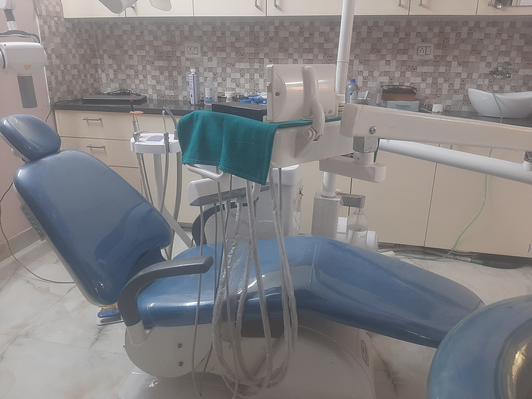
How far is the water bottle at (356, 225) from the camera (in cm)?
178.0
